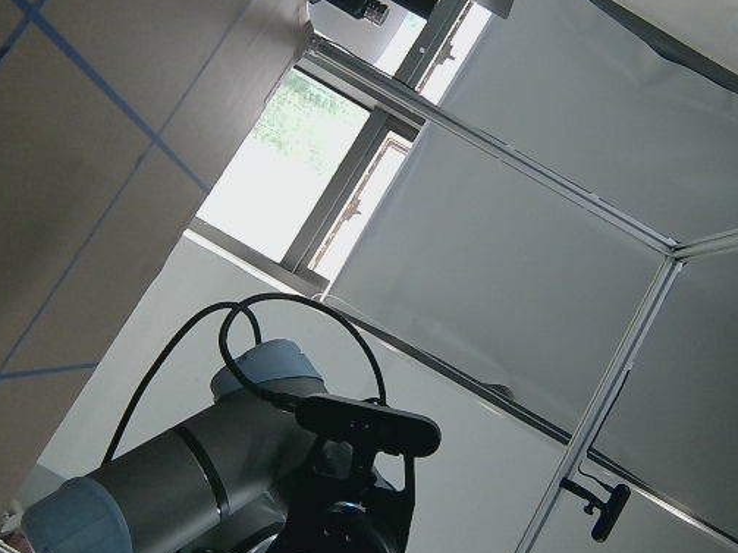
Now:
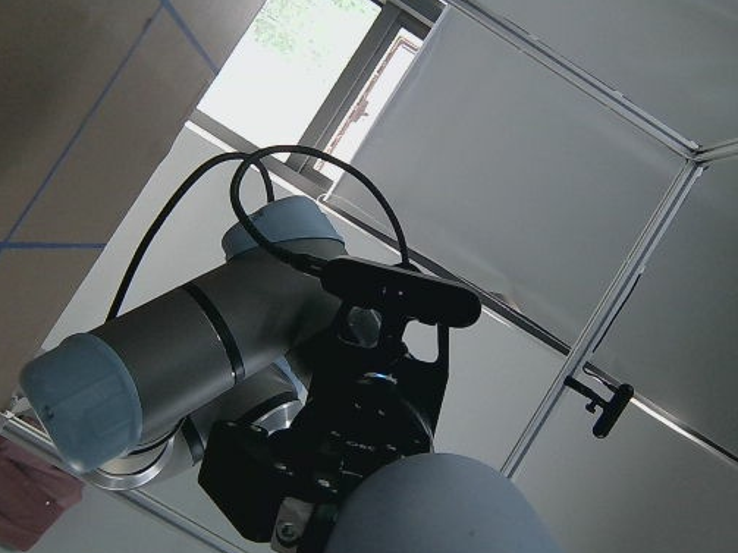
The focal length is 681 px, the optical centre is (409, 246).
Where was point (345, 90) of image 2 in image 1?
[338, 189]
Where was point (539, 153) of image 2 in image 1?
[528, 245]
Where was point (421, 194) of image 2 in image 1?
[415, 289]
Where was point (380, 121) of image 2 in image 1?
[373, 221]
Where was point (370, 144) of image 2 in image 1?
[363, 243]
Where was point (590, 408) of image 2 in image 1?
[588, 510]
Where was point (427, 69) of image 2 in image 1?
[415, 173]
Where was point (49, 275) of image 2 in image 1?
[41, 399]
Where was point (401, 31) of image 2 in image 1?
[389, 134]
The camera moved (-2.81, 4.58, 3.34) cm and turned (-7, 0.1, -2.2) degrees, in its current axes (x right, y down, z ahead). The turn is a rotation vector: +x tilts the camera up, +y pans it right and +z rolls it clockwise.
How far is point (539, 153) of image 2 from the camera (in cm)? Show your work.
Same point in image 1: (528, 245)
Lens distortion: small
Without the rotation = (528, 245) rotated by (7, -0.1, 2.2) degrees = (529, 166)
Disparity in y = 166 - 153 = 13 px
Pixels from centre = 166 - 246 = -80 px
Depth = (focal length * move down - pixels from centre * move ahead) / disparity = (681 * 4.58 - (-80) * 3.34) / 13 = (3118.98 - (-267.2)) / 13 = 3386.18 / 13 = 260.5 cm
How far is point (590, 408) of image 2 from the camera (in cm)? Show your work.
Same point in image 1: (588, 510)
Lens distortion: small
Without the rotation = (588, 510) rotated by (7, -0.1, 2.2) degrees = (572, 424)
Disparity in x = 572 - 590 = -18 px
Pixels from centre = 572 - 409 = 163 px
Depth = (focal length * move right - pixels from centre * move ahead) / disparity = (681 * (-2.81) - 163 * 3.34) / (-18) = (-1913.61 - 544.42) / (-18) = -2458.03 / (-18) = 136.6 cm
